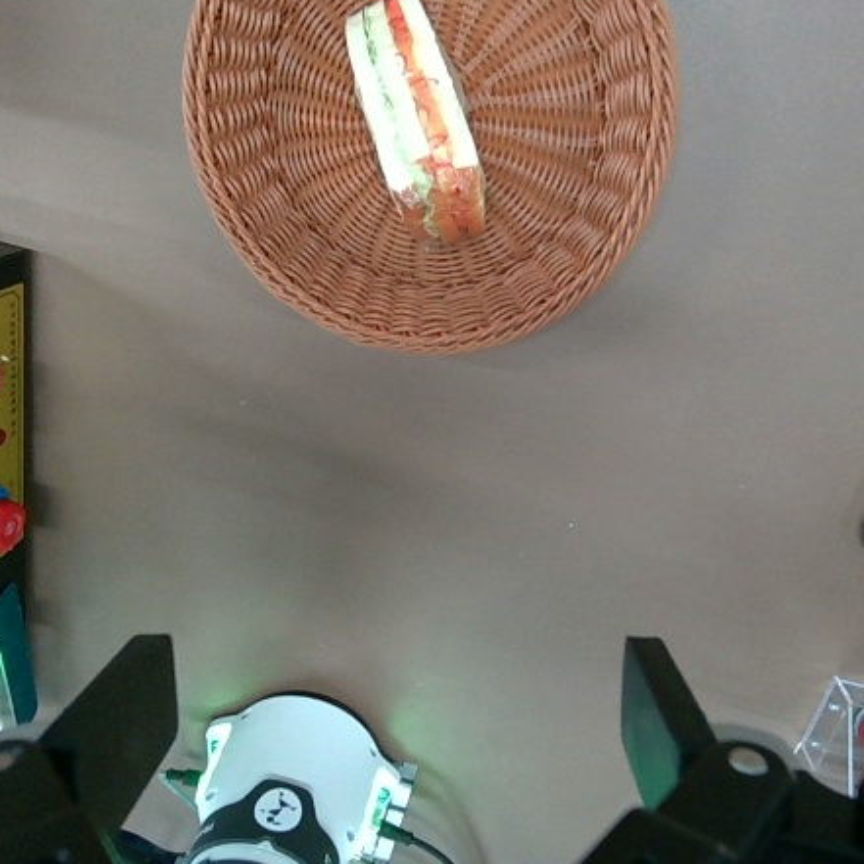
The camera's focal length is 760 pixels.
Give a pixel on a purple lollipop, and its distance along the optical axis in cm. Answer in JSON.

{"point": null, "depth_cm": null}

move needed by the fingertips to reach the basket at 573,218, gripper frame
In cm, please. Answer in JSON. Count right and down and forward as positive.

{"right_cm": 8.7, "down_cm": -11.7, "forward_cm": 36.0}

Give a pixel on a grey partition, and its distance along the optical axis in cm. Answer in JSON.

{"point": null, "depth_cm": null}

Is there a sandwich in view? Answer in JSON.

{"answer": true}

